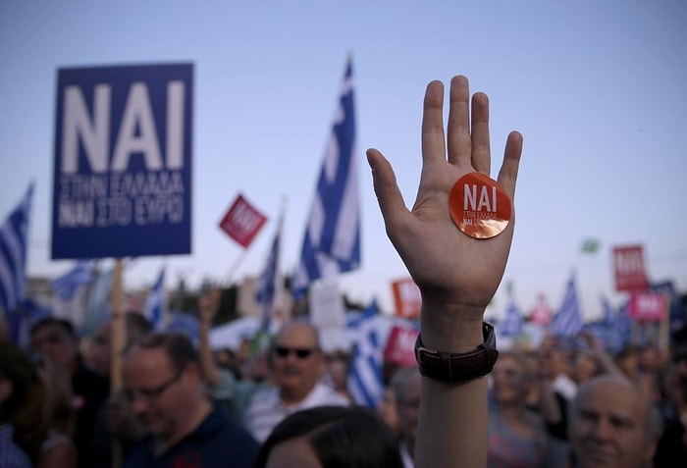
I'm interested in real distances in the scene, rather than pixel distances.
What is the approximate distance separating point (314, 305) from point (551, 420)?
438 cm

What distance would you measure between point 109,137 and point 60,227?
2.03 ft

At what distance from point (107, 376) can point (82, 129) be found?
1.80 metres

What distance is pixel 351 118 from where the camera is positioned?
20.6 ft

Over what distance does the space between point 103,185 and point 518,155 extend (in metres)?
3.02

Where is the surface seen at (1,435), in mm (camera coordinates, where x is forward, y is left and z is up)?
(2479, 1324, -779)

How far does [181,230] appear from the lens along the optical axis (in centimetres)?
375

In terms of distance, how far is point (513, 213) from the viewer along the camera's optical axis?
4.38 ft

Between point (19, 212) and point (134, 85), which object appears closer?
point (134, 85)

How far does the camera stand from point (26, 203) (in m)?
7.75

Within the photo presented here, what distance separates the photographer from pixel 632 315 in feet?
45.6

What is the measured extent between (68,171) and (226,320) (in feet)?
146

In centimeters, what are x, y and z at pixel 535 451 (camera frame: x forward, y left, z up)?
(373, -112, -127)

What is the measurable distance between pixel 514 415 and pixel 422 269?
10.4 feet

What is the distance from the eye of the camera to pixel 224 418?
282 centimetres

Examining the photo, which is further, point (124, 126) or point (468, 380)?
point (124, 126)

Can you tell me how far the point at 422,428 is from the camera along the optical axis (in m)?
1.22

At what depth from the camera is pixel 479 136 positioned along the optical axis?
4.62 ft

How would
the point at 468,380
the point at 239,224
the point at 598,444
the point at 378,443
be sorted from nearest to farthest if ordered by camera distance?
the point at 468,380
the point at 378,443
the point at 598,444
the point at 239,224

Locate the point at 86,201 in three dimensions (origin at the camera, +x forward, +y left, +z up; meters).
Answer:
(3.81, 1.53, 0.19)

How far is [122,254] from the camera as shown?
146 inches

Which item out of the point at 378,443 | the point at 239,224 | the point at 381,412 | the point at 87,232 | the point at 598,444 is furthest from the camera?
the point at 239,224
